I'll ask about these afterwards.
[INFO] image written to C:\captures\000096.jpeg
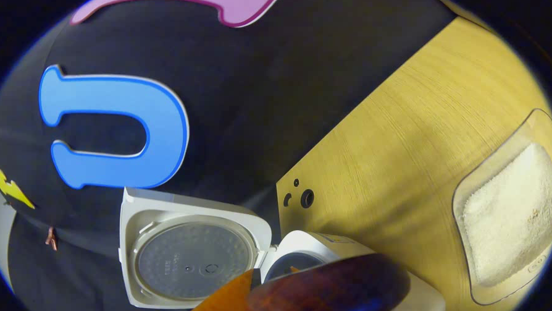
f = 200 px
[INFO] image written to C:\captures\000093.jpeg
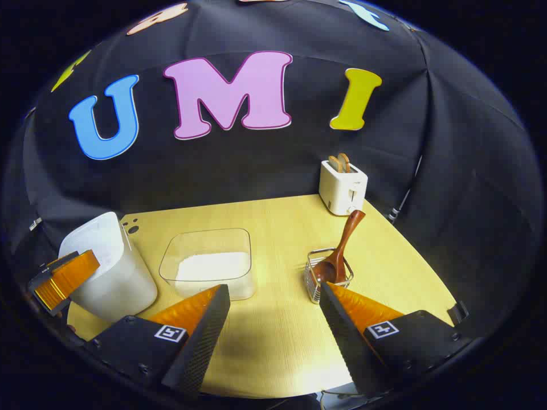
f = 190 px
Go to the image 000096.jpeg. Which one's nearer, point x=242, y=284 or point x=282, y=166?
point x=242, y=284
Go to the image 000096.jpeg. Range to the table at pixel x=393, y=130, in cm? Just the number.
36.3
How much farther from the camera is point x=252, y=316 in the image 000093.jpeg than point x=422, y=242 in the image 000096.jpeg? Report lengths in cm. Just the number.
8.9
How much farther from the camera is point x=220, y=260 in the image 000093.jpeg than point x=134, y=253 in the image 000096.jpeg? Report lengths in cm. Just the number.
27.2
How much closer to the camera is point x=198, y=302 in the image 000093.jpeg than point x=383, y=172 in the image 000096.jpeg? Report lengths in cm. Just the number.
25.1
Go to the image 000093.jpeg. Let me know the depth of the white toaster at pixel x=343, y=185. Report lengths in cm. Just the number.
57.9
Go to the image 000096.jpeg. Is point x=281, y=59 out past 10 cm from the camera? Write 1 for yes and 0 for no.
1
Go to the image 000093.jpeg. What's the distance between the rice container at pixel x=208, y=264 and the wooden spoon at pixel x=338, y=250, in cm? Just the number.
31.9
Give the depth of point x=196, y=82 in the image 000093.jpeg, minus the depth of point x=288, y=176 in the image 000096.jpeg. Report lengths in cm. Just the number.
-30.4
